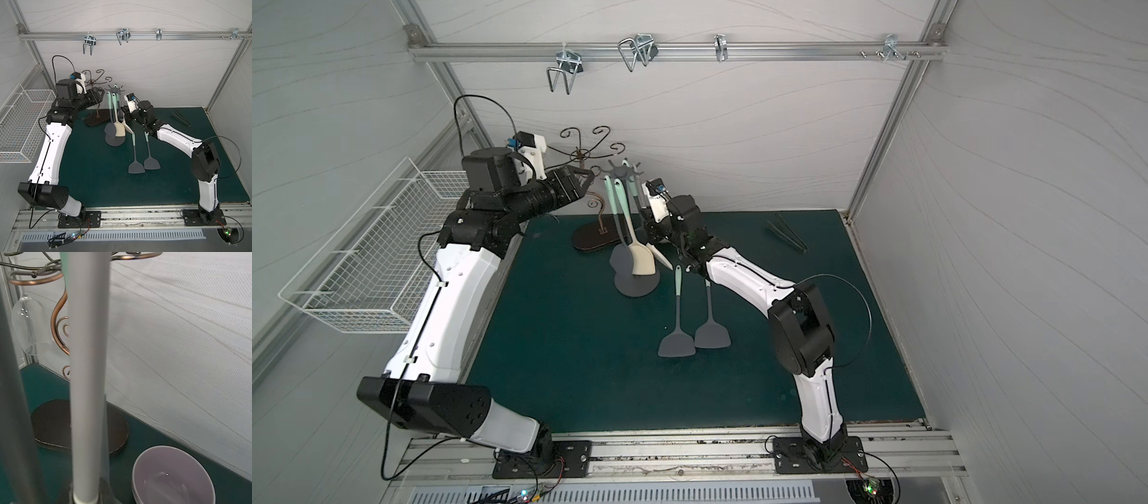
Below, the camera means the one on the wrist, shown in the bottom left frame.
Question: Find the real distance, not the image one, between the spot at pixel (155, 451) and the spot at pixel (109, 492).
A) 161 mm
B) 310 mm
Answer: B

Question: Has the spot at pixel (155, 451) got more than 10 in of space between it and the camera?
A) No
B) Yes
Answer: B

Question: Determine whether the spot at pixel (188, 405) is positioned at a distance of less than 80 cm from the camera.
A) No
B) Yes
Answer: B

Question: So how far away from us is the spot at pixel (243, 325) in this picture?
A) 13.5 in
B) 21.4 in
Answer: A

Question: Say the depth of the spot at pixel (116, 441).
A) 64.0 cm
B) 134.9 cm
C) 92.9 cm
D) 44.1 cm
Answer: D

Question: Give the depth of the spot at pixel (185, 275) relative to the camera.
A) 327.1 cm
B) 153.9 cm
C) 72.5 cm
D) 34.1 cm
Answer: D

